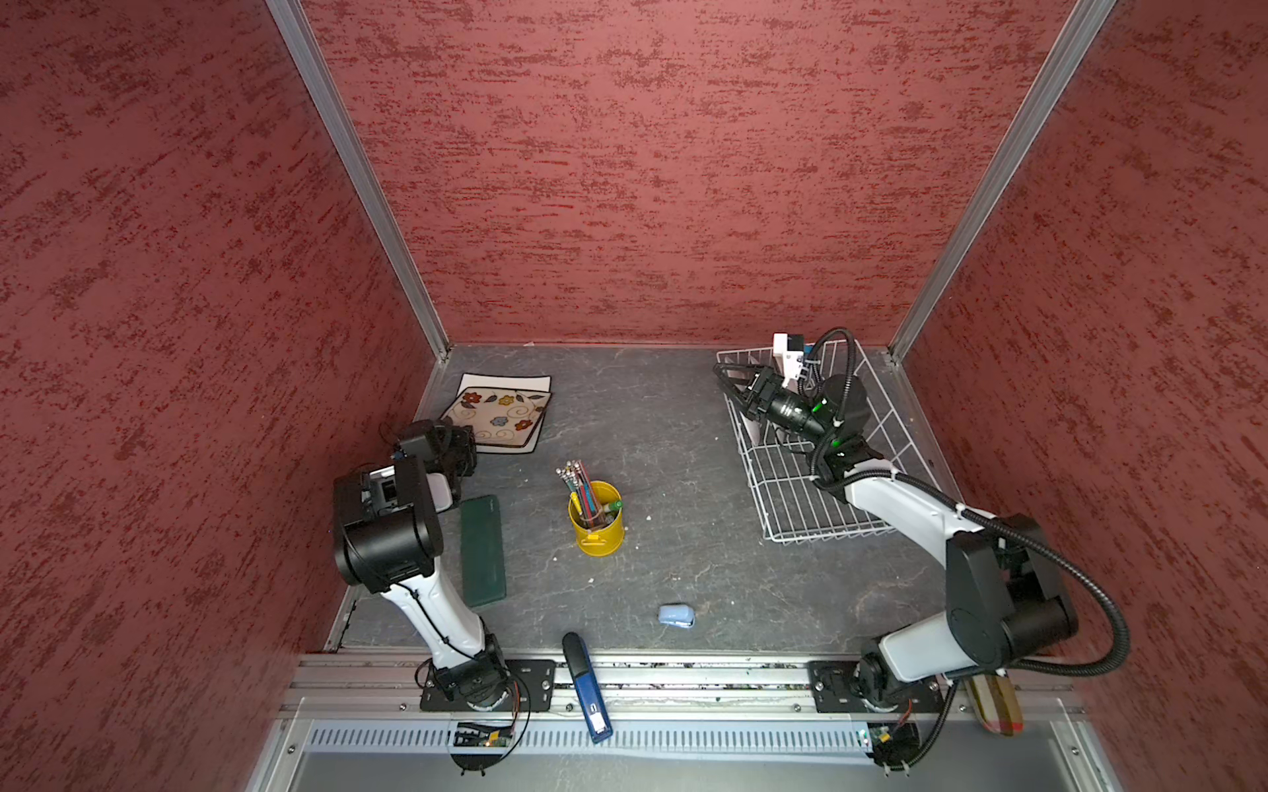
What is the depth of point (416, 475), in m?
0.55
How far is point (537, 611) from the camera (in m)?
0.83
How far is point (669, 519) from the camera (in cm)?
94.2
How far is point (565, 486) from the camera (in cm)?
81.3
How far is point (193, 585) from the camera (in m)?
0.59
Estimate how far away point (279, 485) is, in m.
0.72
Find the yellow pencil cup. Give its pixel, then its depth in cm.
(603, 540), 82.7 cm
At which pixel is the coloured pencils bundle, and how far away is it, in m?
(591, 511), 0.842 m
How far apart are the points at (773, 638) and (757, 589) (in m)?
0.08
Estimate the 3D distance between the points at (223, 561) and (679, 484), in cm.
72.1
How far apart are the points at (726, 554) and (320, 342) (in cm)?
81.4
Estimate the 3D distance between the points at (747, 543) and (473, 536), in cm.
51.8
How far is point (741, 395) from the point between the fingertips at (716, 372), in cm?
8.9
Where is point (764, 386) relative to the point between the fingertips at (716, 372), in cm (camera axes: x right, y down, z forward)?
6.0, 2.4, -7.6
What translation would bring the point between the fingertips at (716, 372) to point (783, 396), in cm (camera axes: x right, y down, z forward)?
9.4, 3.9, -5.6
